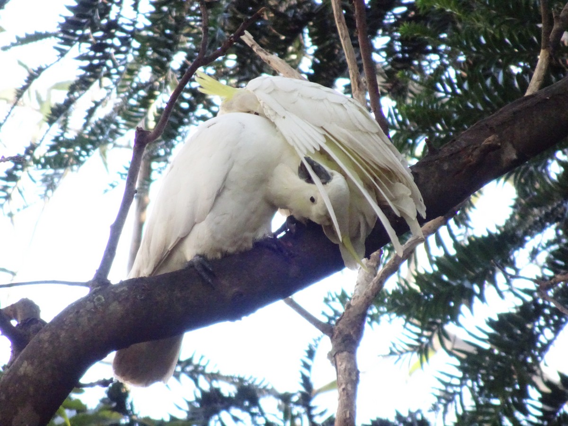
Operator: Sanity check: how long is the thin twig at (x=155, y=134) really?
Robot: 356 mm.
